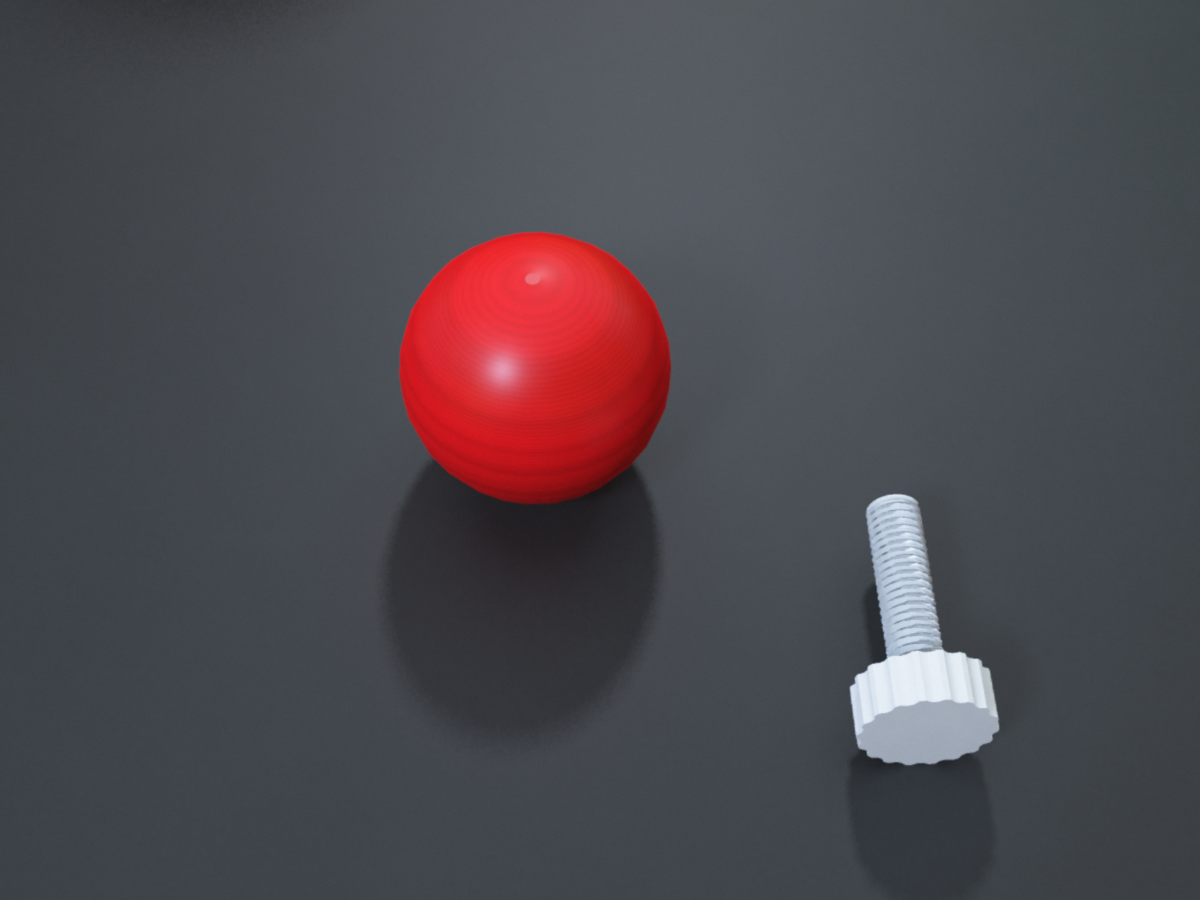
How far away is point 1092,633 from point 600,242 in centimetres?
10.4

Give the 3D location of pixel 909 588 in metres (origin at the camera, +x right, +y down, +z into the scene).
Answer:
(0.043, 0.019, 0.255)

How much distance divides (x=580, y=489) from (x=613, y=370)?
20mm

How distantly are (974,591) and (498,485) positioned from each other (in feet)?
0.238

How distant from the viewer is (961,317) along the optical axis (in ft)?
0.988

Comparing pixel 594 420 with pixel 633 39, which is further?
pixel 633 39

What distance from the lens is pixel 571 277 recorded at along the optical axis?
0.832 feet

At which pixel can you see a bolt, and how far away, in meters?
[917,675], 0.240 meters

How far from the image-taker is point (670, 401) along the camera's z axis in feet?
0.953

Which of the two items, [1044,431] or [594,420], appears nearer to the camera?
[594,420]

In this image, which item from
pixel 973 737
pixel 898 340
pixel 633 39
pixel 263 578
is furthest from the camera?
pixel 633 39

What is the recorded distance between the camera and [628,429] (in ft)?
0.845

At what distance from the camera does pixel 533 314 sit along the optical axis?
25.0cm

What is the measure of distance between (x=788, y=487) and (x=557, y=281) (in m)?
0.053

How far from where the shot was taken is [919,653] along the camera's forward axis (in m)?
0.242

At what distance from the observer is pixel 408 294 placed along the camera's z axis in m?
0.303

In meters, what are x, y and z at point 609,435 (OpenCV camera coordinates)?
(0.001, -0.002, 0.255)

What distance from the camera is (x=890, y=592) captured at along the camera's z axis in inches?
10.08
